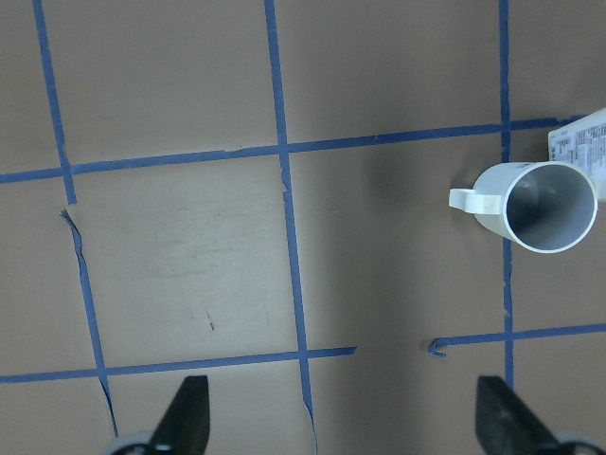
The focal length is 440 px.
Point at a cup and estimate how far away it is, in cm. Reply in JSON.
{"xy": [537, 204], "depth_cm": 47.8}
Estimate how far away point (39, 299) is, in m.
0.507
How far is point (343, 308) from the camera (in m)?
0.507
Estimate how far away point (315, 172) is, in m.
0.482
